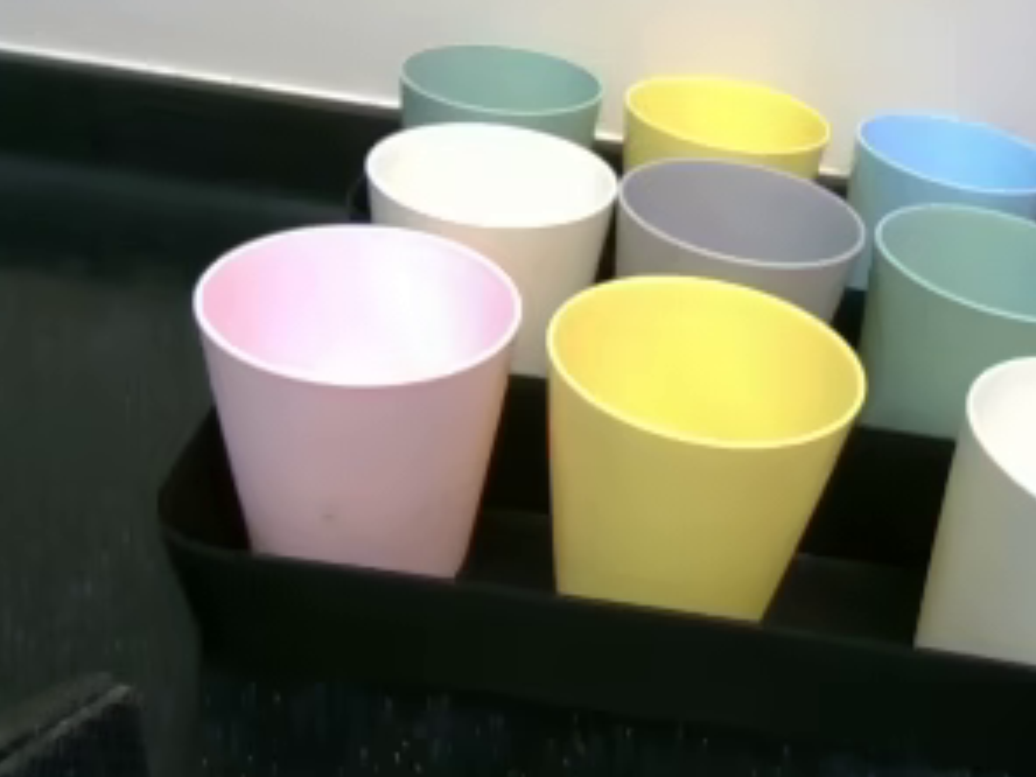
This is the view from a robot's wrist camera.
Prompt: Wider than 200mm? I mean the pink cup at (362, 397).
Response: No

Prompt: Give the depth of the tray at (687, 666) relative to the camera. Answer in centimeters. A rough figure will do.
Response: 27

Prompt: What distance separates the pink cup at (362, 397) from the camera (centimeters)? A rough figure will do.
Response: 24

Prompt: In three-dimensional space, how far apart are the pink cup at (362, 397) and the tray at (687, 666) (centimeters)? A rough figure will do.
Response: 10

